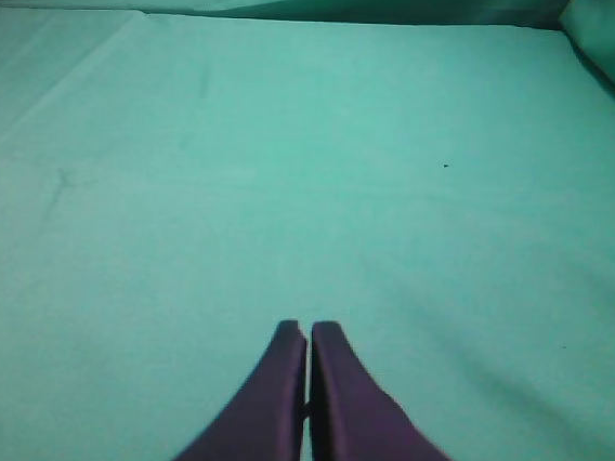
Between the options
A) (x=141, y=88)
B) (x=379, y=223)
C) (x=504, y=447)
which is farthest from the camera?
(x=141, y=88)

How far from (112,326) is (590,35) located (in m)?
0.54

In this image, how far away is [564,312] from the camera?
0.30 metres

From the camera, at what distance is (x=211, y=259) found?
33.5cm

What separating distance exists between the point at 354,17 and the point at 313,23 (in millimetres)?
57

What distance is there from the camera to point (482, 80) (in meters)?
0.53

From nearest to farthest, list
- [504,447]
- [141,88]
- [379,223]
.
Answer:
[504,447] → [379,223] → [141,88]

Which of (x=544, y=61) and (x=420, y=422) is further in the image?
(x=544, y=61)

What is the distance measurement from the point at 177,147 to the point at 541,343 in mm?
306

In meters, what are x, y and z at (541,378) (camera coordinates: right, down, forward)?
(0.114, 0.072, 0.265)

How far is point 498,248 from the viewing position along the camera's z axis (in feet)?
1.10

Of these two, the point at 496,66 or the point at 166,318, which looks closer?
the point at 166,318

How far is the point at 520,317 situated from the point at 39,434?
24.6 centimetres

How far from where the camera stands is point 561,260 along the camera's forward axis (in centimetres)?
32.8

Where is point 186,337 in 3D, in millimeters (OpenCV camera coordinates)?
(-65, 57, 290)

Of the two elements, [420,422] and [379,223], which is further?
[379,223]

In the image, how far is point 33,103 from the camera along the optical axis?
0.50 metres

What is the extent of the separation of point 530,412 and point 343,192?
0.626 ft

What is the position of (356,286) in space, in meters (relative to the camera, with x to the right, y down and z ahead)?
(0.029, 0.033, 0.315)

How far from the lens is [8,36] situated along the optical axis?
25.17 inches

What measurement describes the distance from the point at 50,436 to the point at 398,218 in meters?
0.23

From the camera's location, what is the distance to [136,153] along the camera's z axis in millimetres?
432

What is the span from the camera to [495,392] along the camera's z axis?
261mm
